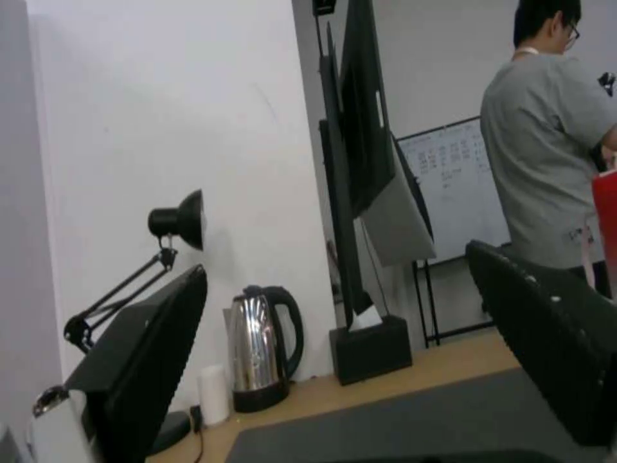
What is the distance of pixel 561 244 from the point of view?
114.7 centimetres

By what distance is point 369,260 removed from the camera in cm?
318.4

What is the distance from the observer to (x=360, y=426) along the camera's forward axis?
604mm

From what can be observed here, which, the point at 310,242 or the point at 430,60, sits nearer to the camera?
the point at 310,242

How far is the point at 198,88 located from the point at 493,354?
1023mm

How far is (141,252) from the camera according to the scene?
3.161 feet

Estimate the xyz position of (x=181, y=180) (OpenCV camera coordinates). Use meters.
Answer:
(-0.398, -0.133, 0.973)

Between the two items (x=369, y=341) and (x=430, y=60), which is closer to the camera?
(x=369, y=341)

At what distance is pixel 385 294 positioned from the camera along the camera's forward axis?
3175 millimetres

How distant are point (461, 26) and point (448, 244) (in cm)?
171.7

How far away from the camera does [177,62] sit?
0.989 m

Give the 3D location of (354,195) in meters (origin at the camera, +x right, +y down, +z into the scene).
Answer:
(0.174, -0.117, 1.165)

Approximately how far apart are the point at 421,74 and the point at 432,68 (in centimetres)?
11.7

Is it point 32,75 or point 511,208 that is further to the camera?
point 511,208

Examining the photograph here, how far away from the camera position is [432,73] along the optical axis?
3132 mm

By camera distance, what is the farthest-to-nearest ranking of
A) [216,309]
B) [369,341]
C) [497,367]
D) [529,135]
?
[529,135] → [216,309] → [369,341] → [497,367]

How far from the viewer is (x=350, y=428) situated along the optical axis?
1.992 ft

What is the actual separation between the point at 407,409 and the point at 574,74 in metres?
1.095

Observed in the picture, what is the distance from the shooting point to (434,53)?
313.8cm

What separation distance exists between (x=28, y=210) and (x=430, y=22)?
11.352 ft

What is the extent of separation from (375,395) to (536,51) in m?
1.274

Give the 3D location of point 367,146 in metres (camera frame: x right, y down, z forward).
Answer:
(0.187, -0.213, 0.975)

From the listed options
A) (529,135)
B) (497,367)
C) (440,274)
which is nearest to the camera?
(497,367)
